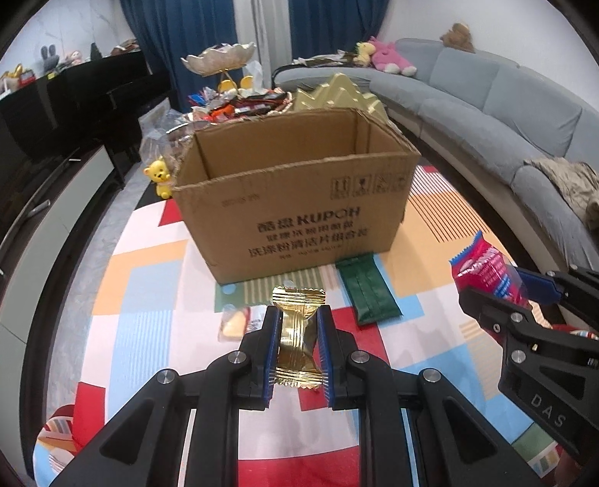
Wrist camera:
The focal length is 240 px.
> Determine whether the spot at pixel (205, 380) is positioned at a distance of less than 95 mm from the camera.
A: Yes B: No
A
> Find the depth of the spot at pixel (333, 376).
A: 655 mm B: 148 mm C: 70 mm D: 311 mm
C
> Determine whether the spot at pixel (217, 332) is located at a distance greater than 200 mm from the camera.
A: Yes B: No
A
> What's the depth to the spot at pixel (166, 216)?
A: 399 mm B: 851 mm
A
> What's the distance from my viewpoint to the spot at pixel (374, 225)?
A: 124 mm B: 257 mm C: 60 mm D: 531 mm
B
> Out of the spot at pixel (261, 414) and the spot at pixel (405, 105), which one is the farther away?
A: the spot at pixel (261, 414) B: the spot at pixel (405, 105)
B
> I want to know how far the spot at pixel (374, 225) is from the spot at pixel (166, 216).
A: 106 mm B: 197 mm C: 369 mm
C
